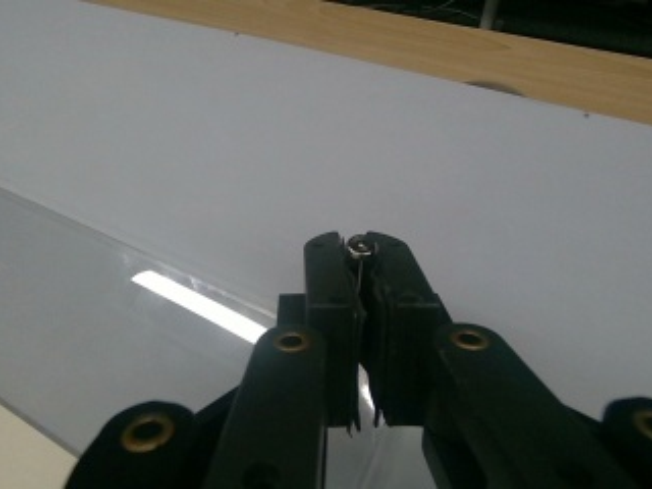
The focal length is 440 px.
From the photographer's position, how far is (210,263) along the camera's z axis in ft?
0.55

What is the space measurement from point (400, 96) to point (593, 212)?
106mm

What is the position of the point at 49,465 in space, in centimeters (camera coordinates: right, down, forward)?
(-8.0, 6.4, 12.5)

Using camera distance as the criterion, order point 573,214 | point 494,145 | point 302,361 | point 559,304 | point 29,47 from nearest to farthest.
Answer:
point 302,361, point 559,304, point 573,214, point 494,145, point 29,47

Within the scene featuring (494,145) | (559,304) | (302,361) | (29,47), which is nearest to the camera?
(302,361)

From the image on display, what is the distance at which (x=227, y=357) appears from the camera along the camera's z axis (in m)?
0.14

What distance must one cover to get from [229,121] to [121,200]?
0.07m

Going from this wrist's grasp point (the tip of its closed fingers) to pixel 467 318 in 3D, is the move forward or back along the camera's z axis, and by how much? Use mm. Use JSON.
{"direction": "forward", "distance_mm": 39}

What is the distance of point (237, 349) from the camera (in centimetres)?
14.6

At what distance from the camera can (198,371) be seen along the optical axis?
0.14 meters

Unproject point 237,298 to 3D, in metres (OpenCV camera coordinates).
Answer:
(-0.032, 0.019, 0.158)

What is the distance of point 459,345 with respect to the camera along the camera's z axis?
0.07 meters

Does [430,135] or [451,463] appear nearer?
[451,463]

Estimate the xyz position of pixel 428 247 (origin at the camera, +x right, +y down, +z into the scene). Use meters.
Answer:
(0.039, 0.001, 0.170)

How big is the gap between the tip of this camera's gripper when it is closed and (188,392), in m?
0.07

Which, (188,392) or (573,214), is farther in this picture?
(573,214)

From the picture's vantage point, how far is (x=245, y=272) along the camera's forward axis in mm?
165

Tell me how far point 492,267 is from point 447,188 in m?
0.04

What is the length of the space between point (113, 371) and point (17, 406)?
0.03 metres

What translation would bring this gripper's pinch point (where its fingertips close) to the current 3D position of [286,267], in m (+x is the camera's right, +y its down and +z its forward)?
(-0.020, 0.002, 0.053)

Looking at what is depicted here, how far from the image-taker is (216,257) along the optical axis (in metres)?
0.17

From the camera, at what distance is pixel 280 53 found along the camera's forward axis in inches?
10.10

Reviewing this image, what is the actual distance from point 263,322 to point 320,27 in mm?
243

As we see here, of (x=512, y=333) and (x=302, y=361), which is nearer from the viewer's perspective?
(x=302, y=361)

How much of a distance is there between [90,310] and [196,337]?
1.64 inches

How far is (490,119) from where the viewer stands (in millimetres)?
215

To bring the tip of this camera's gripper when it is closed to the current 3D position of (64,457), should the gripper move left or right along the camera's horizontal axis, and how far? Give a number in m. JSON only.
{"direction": "left", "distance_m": 0.082}
